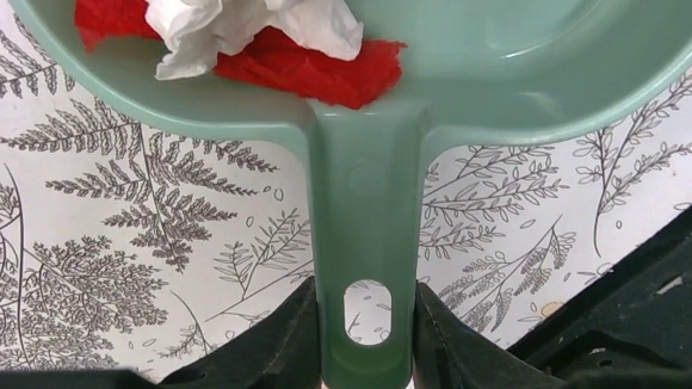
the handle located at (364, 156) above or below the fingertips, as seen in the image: above
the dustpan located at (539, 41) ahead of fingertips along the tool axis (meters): 0.031
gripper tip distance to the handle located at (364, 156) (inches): 2.2
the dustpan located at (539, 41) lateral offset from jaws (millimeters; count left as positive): -43
